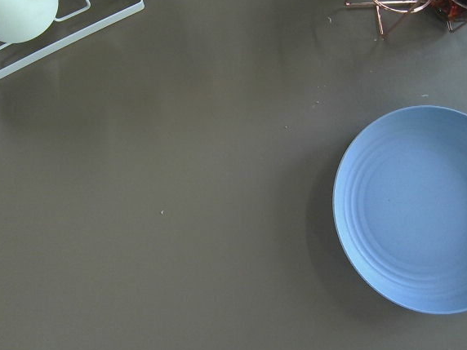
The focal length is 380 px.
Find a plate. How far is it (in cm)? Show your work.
Location: (410, 190)
Edges: (410, 107), (410, 308)
Apparent span = 308 − 107 = 201 px
True span ≈ 21.8 cm
Depth = focal length × true span ÷ apparent span = 380 × 21.8 ÷ 201 = 41.2 cm
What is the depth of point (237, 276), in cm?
41.2
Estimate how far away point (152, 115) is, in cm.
43.4
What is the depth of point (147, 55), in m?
0.44
